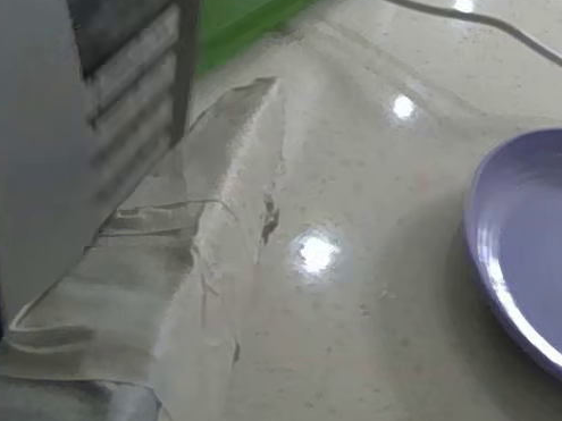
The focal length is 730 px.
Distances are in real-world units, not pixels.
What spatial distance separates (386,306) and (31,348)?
31.7 centimetres

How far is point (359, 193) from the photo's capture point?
431 mm

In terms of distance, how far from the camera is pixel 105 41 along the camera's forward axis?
0.663 ft

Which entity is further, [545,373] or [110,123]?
[545,373]

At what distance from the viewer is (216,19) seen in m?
0.460

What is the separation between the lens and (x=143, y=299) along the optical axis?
87mm

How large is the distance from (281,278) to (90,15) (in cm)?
22.0

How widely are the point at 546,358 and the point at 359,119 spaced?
0.635 feet

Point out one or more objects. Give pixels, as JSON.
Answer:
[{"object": "white cord", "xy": [446, 13]}]

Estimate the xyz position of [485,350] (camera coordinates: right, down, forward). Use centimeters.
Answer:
(10.7, 7.4, 37.9)

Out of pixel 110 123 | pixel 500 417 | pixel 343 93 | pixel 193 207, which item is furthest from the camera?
pixel 343 93

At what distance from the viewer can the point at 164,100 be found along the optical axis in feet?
0.824

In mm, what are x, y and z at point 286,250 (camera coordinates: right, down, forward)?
(4, 21, 400)

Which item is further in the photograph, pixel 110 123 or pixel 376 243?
pixel 376 243

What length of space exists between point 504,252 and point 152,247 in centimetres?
35.0

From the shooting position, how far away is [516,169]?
17.63 inches

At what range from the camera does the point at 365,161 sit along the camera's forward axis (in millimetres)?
448

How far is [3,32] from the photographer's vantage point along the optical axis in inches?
5.44
